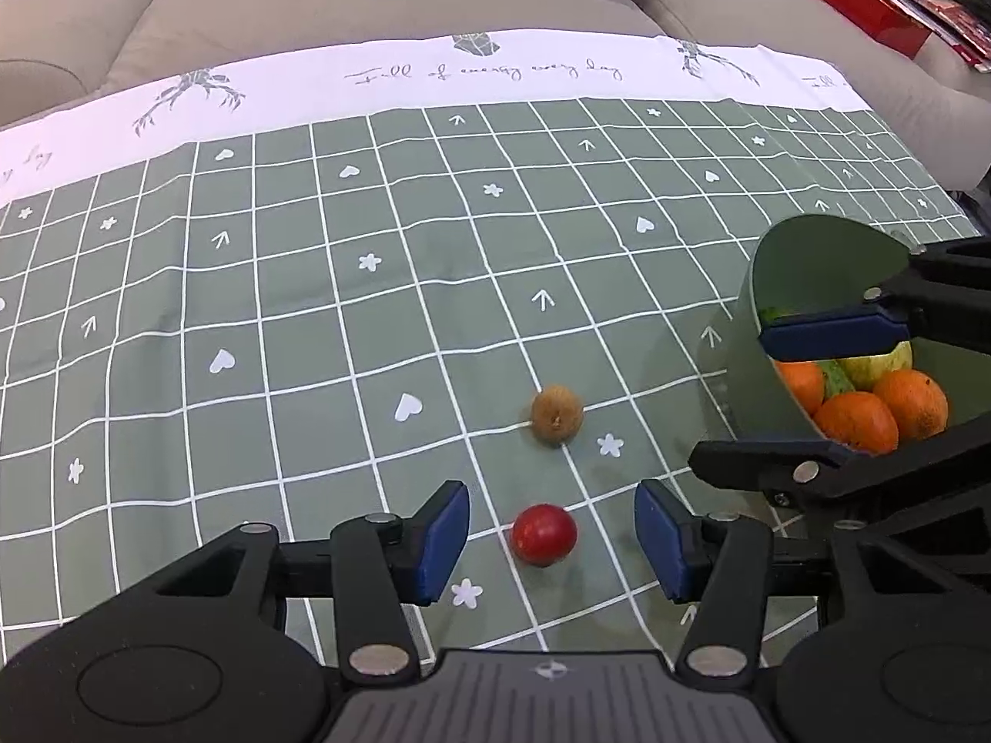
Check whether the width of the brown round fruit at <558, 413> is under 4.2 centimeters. Yep
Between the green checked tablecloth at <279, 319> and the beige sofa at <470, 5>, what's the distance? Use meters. roughly 0.483 meters
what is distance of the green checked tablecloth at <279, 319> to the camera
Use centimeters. That's 29.9 centimeters.
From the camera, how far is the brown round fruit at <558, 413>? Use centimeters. Looks like 27.7 centimeters.
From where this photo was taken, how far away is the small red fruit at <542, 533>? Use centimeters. 24.1 centimeters, roughly.
